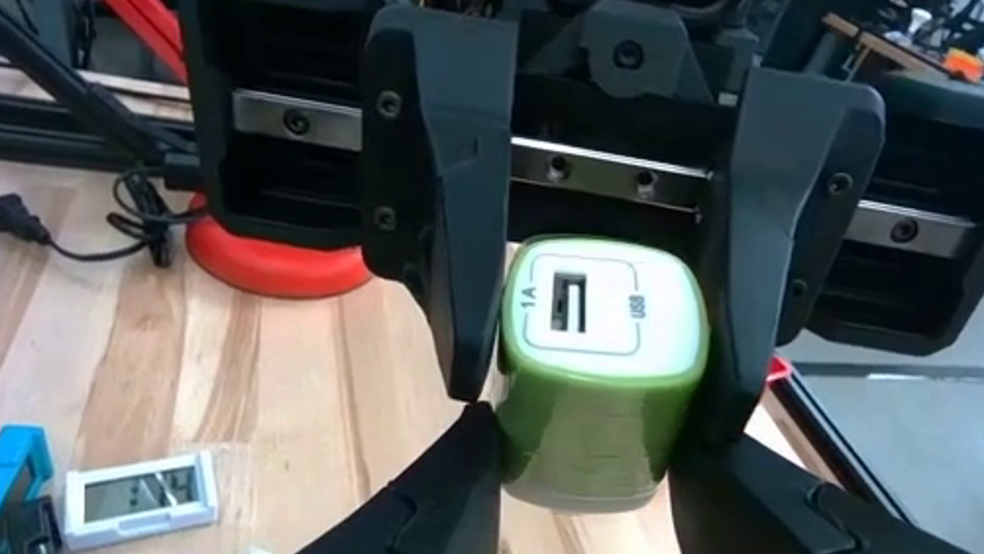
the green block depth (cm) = 8.2
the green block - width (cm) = 2.6
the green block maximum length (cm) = 4.2
